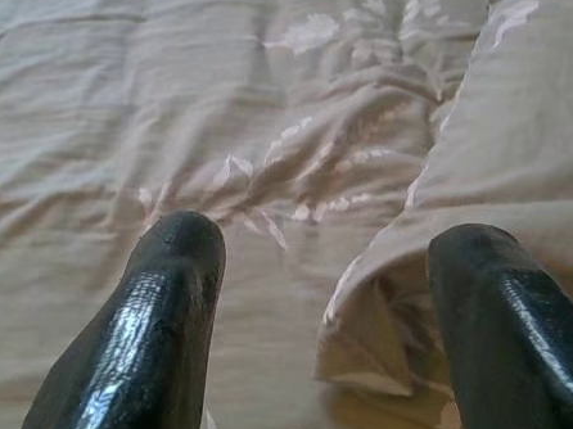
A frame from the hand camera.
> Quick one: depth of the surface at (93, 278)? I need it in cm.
37.8 centimetres
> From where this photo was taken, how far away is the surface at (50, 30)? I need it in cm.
53.7 centimetres
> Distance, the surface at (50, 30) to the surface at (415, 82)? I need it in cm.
37.8 centimetres
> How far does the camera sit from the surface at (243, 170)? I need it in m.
0.427 metres
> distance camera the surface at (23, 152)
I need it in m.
0.447 metres
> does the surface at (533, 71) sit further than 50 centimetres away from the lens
no
